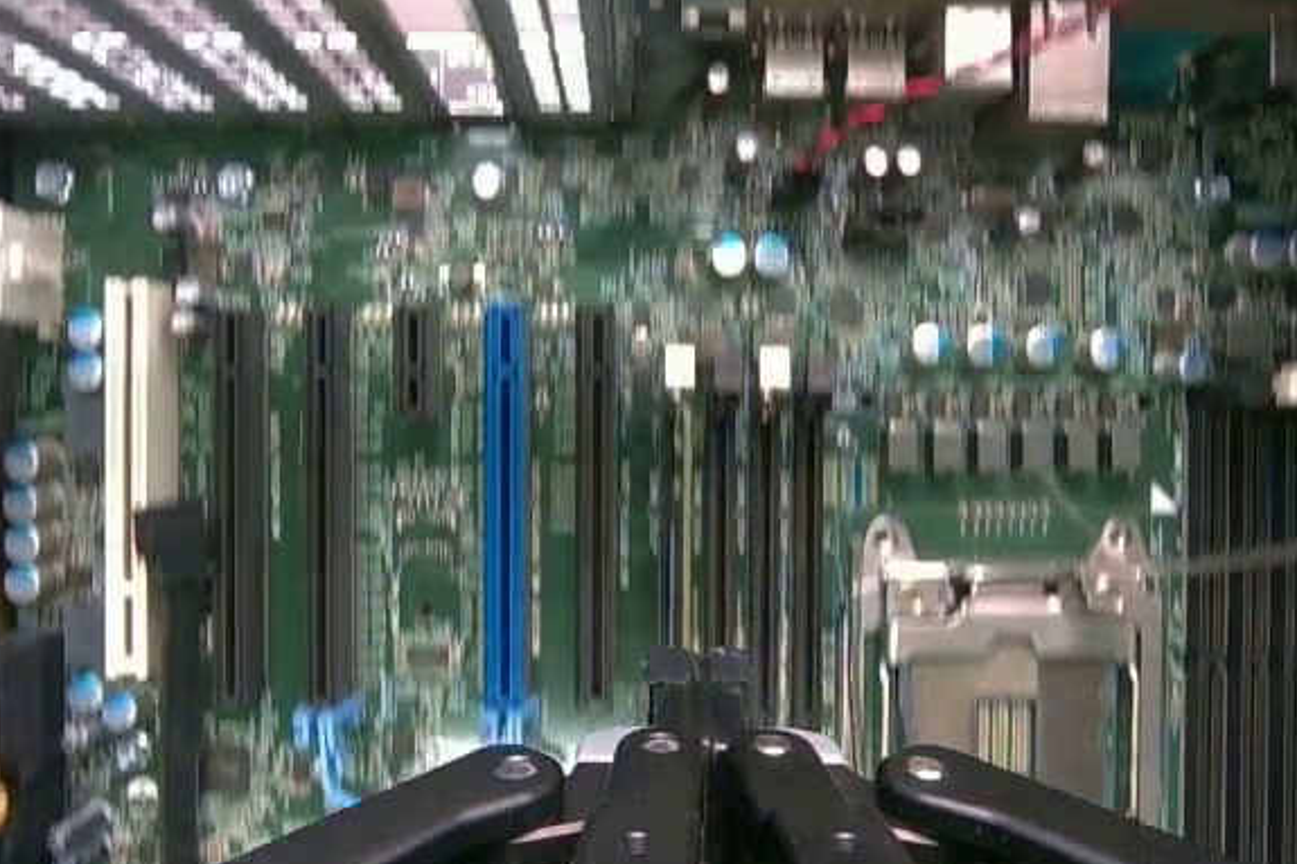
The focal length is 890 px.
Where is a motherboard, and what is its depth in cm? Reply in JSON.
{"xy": [481, 416], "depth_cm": 20.6}
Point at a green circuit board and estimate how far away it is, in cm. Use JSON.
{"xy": [357, 244], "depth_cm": 20.5}
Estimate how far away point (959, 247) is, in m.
0.21
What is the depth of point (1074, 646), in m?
0.20
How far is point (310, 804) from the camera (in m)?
0.20
